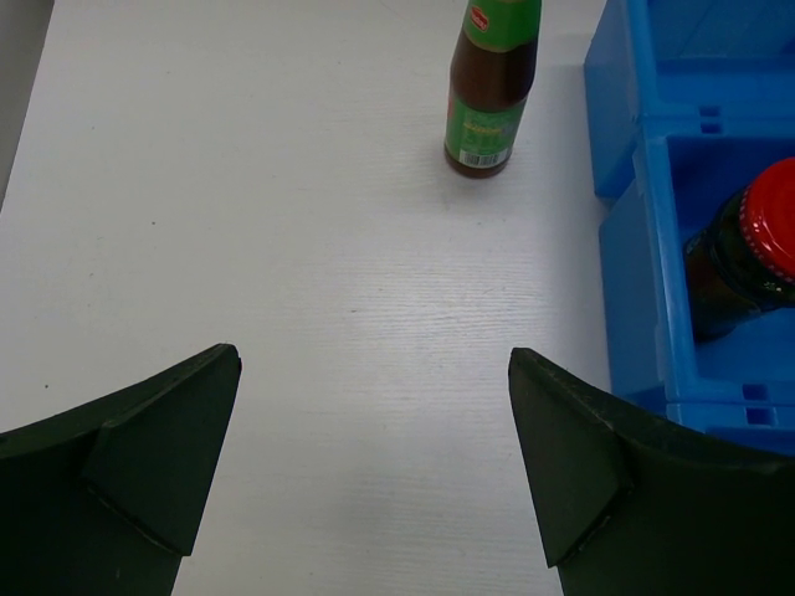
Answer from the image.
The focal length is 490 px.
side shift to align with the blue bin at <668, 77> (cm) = 23.4 right
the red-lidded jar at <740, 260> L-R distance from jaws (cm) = 17.1 right
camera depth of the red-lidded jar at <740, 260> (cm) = 22.8
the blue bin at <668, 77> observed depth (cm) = 39.6
